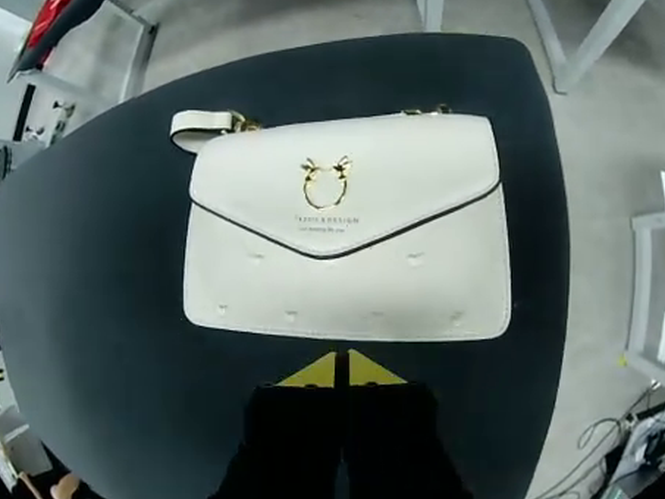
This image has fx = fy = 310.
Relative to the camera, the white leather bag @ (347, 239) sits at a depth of 16 centimeters.
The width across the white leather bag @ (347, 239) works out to 13 centimeters.
